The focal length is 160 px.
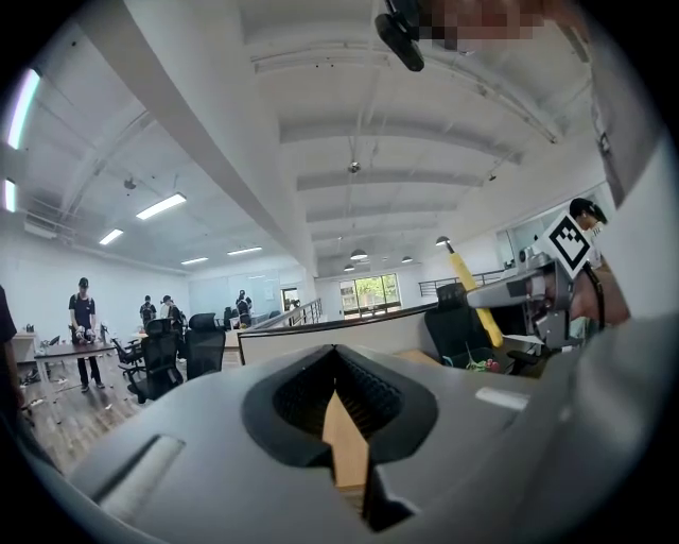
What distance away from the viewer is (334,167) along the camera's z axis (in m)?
3.191

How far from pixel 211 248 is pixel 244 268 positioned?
1.566m

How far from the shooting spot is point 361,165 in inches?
125.18

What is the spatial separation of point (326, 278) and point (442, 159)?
5.663 meters

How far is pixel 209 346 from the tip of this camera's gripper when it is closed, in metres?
1.765

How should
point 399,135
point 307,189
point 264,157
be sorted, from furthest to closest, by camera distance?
point 307,189, point 399,135, point 264,157

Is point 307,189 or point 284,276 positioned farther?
point 284,276

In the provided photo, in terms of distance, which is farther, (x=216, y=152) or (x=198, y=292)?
(x=198, y=292)

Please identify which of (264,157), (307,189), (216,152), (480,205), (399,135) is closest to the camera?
(216,152)

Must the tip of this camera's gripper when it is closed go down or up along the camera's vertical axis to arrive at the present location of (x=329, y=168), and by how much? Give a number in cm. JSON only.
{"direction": "up", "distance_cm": 233.9}

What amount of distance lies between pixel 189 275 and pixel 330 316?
19.771 feet

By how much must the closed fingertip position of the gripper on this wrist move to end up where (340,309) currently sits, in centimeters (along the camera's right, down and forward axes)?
(7.4, 156.7, 651.5)

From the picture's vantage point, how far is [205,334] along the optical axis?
124.0cm

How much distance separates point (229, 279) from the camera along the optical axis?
5229mm

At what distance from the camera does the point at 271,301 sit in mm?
5424

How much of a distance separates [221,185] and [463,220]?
7.355 meters

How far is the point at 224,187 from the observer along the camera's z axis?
1.078m

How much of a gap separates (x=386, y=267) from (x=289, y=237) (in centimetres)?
497.1

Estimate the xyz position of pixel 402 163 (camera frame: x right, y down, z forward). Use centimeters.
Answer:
(152.6, -256.1, 322.3)

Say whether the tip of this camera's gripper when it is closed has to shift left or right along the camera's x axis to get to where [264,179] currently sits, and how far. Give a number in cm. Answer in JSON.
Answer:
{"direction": "left", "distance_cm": 82.5}

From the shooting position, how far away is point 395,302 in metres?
6.406

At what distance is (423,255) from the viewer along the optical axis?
6.626m

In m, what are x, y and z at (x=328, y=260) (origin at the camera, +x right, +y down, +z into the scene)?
(-0.417, -0.447, 6.833)

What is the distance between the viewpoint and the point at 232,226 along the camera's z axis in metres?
4.489

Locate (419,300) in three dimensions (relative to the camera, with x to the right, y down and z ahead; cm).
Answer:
(348.3, 123.7, 636.5)

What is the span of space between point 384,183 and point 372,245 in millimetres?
3233

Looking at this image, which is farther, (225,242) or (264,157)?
(225,242)
